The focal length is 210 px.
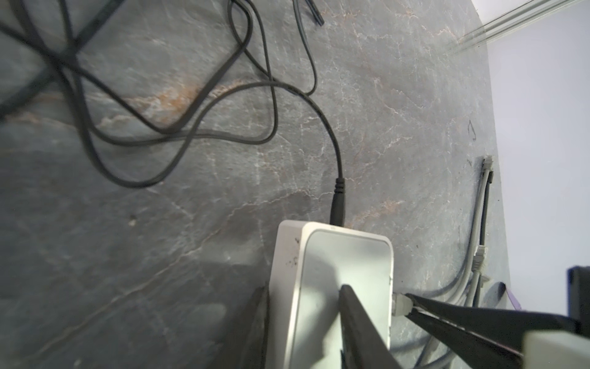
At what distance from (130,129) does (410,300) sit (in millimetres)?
181

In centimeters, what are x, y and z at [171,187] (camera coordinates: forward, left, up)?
(8.0, 4.9, -0.2)

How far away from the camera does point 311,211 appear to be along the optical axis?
0.401ft

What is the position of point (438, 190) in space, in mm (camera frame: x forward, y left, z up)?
(245, -165, -10)

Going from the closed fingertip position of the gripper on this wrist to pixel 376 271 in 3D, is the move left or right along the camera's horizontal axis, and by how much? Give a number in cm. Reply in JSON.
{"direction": "right", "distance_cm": 4.2}

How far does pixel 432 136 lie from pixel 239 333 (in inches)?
10.64

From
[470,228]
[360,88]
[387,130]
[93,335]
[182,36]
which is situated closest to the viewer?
[93,335]

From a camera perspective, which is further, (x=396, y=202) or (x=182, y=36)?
(x=396, y=202)

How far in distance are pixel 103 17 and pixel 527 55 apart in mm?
806

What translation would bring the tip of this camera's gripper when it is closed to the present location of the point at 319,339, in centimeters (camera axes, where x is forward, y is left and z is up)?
(-1.0, -0.9, -0.9)

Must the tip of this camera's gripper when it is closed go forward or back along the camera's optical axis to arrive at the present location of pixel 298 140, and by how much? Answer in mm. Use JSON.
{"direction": "forward", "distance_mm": 27}

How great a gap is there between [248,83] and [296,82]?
3.2 cm

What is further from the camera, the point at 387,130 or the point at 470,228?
the point at 470,228

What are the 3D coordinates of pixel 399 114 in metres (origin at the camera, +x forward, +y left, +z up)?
(0.200, -0.096, 0.060)

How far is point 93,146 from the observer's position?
0.221 ft

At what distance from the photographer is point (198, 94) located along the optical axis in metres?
0.09

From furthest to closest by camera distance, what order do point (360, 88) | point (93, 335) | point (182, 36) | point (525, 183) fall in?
point (525, 183) → point (360, 88) → point (182, 36) → point (93, 335)

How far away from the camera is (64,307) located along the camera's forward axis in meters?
0.06

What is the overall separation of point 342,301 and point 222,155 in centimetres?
7.7

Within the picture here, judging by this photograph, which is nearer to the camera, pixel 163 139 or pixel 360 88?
pixel 163 139

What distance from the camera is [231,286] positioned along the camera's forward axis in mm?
91

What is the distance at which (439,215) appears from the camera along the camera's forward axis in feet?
0.80

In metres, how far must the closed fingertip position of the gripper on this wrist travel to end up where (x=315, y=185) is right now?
0.06

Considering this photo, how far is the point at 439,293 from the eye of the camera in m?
0.22

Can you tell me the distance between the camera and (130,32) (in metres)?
0.08

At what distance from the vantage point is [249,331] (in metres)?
0.07

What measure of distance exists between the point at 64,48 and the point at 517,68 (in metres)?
0.80
